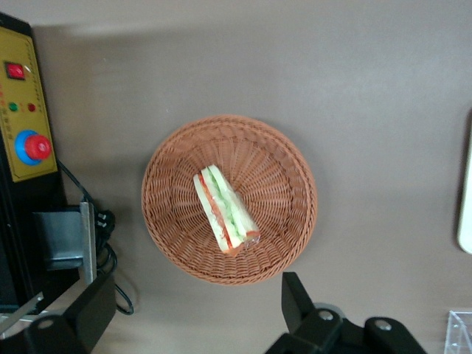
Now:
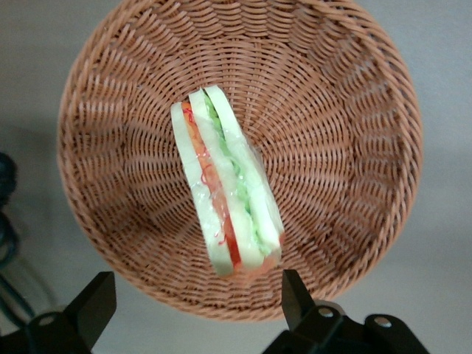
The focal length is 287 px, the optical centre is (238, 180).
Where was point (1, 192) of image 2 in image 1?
[109, 231]
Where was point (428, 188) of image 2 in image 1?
[335, 198]
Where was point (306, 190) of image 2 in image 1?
[268, 208]
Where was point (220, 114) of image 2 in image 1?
[217, 179]
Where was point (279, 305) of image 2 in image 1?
[263, 272]
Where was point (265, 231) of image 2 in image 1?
[240, 230]
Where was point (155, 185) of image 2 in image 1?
[190, 217]
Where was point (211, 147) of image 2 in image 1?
[214, 196]
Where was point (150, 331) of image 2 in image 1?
[195, 304]
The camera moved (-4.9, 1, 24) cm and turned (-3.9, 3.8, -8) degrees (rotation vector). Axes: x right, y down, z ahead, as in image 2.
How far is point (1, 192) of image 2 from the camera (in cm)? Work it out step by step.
Same point in image 1: (109, 231)
Lens distortion: small
With the camera's turn undone = (109, 231) rotated by (3.9, -3.8, 8) degrees = (82, 192)
Shift in x = 82 - 1 = 81 px
Pixels from centre = 82 - 238 = -156 px
Depth = (focal length * move right - pixels from centre * move ahead) / shift = (287 * (-4.9) - (-156) * 24) / 81 = (-1406.3 - (-3744)) / 81 = 2337.7 / 81 = 28.9 cm
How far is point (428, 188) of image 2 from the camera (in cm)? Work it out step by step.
Same point in image 1: (335, 198)
Lens distortion: small
With the camera's turn undone = (335, 198) rotated by (3.9, -3.8, 8) degrees = (312, 190)
Shift in x = 312 - 428 = -116 px
Pixels from centre = 312 - 238 = 74 px
Depth = (focal length * move right - pixels from centre * move ahead) / shift = (287 * (-4.9) - 74 * 24) / (-116) = (-1406.3 - 1776) / (-116) = -3182.3 / (-116) = 27.4 cm
